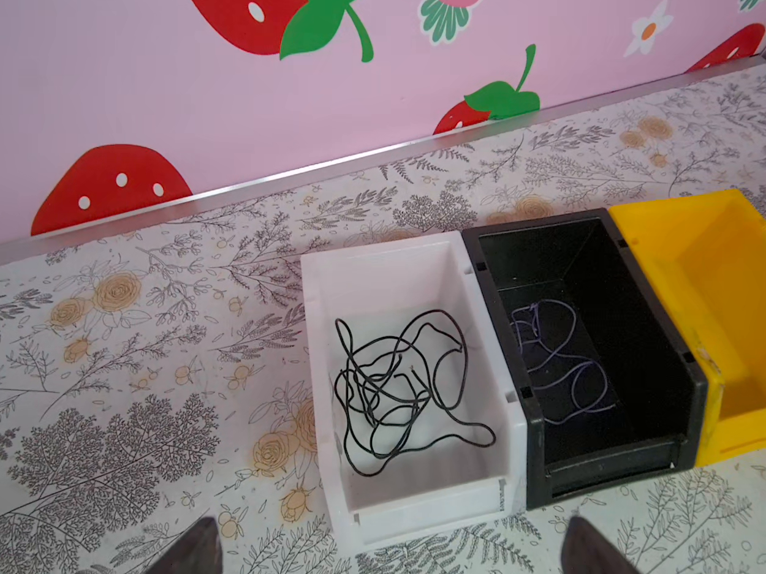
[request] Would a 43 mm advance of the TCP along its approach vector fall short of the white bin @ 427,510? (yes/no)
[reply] Yes.
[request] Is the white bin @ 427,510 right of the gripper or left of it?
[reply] Right.
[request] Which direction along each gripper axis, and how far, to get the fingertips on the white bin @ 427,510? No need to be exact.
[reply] Right: 18 mm, then down: 128 mm, then forward: 103 mm.
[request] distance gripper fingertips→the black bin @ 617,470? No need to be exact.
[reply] 228 mm.
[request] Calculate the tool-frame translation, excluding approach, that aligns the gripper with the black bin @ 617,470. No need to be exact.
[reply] Right: 142 mm, then down: 124 mm.
